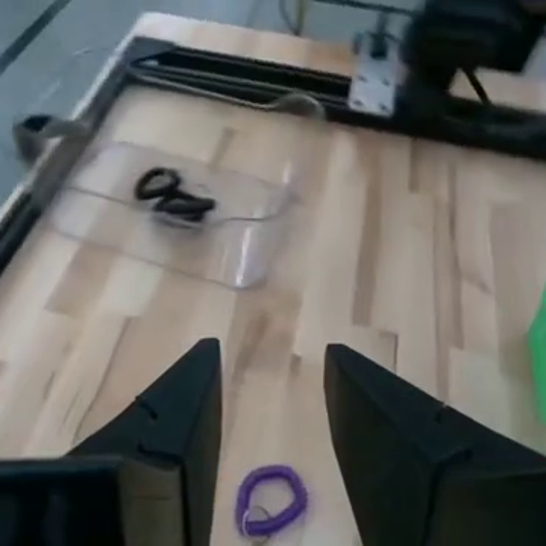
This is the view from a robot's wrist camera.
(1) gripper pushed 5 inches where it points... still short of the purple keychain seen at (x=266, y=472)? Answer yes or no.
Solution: yes
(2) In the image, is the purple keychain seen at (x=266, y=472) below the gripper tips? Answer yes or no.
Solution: Yes.
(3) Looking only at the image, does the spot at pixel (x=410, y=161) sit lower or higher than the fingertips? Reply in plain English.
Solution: In the image, the spot at pixel (x=410, y=161) appears higher than the fingertips.
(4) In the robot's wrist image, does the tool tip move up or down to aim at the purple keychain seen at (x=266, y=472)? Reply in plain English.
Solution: That's a move down.
